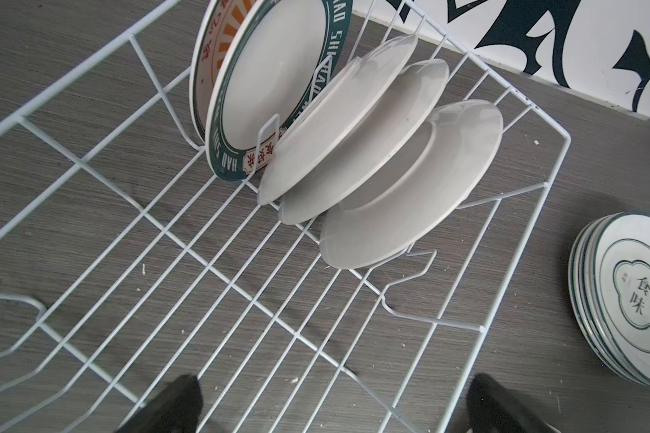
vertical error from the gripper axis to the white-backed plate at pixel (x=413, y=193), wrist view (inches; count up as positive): 1
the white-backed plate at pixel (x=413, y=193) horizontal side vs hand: right
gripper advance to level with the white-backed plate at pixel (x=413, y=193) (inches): 5
